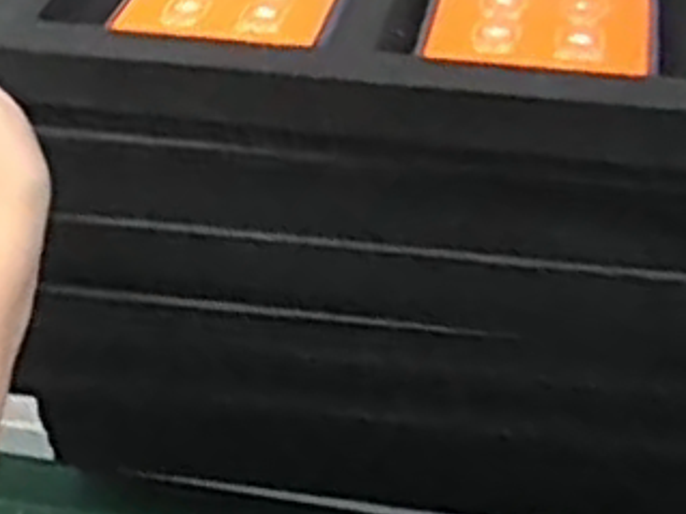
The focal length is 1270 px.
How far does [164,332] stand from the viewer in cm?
46.7

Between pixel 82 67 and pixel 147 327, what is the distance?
105mm

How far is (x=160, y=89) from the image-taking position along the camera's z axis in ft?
1.347

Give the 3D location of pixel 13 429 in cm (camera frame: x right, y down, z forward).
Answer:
(-15.1, 7.9, 57.0)

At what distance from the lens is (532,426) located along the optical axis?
0.479 m

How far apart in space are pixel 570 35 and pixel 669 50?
1.31 inches

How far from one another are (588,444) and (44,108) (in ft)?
0.763

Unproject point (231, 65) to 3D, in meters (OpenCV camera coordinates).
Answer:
(-0.036, -0.061, 0.405)

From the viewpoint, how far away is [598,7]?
45.5 centimetres

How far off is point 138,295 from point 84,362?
4.4 cm

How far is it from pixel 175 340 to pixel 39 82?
0.360 feet

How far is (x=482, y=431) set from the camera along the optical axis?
1.591ft

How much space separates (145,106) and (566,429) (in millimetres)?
196

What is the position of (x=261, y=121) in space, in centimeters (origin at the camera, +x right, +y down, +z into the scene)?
(-2.7, -4.3, 40.9)

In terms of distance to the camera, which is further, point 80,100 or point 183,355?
point 183,355

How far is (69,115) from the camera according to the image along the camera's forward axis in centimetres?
41.9

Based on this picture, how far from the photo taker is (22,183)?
0.395 m

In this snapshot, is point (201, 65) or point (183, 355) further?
point (183, 355)

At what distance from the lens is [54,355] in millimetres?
482

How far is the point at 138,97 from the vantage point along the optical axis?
412 mm
